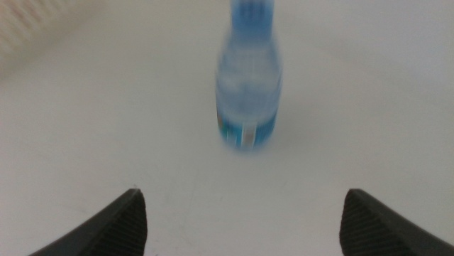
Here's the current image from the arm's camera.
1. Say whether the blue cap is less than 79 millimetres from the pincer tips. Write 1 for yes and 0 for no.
0
